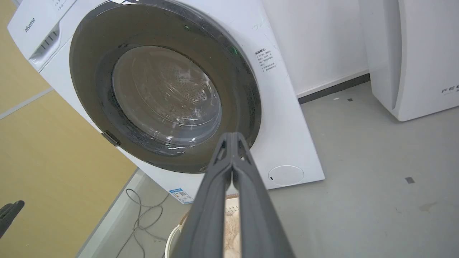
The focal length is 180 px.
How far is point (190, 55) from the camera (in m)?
0.362
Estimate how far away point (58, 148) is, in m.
0.897
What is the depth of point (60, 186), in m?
0.864
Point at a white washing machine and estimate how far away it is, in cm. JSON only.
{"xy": [165, 67], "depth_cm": 45.0}
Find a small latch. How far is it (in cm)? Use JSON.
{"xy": [107, 134], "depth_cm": 52.7}
